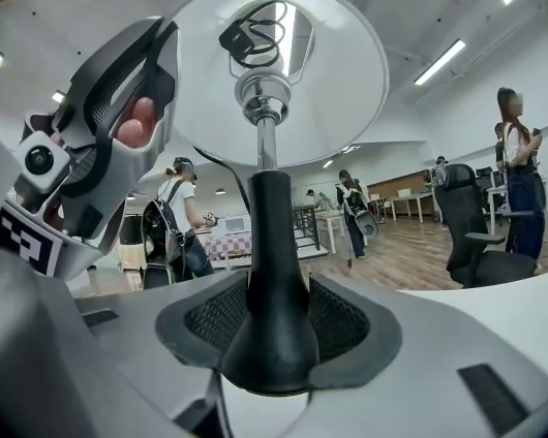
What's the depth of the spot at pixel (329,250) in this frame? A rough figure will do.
326cm
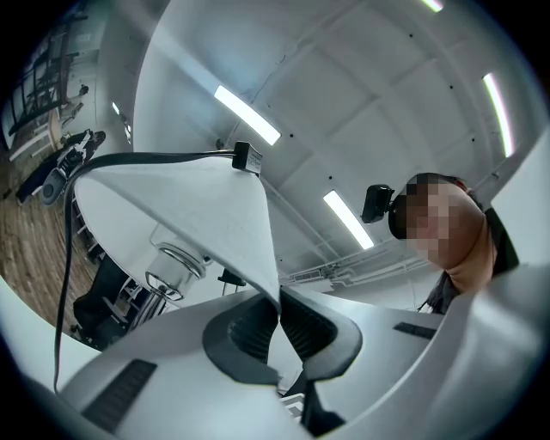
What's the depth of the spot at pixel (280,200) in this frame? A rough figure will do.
292cm
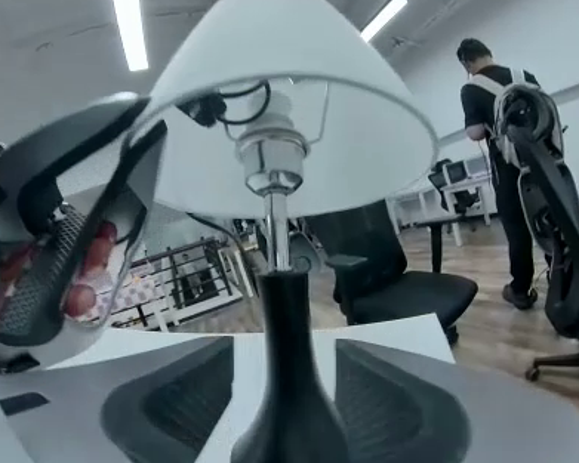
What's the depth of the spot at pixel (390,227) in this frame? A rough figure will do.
121cm
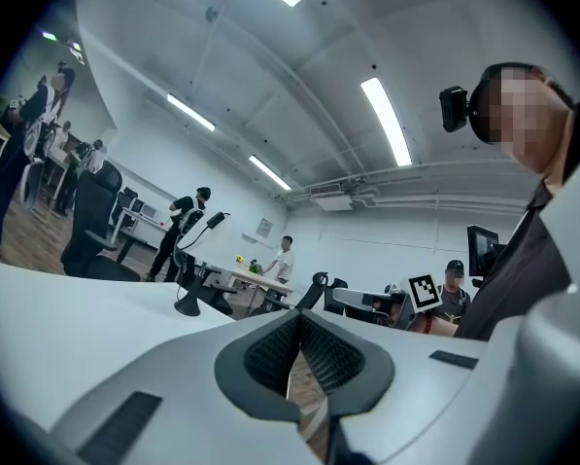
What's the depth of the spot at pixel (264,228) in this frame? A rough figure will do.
474cm
